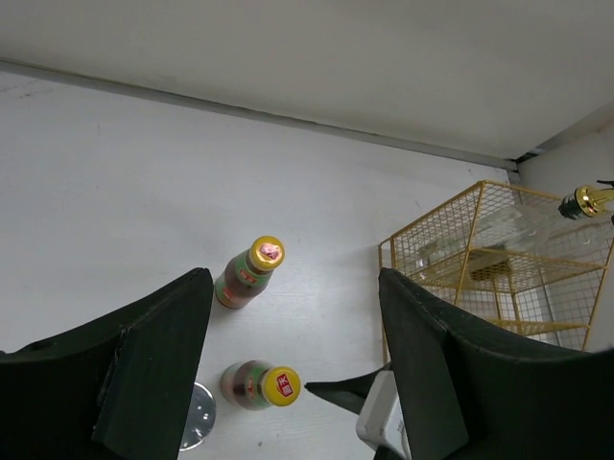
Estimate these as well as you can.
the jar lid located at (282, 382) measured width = 0.033 m
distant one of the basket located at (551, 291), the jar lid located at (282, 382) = The basket
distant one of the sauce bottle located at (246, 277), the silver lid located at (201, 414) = The sauce bottle
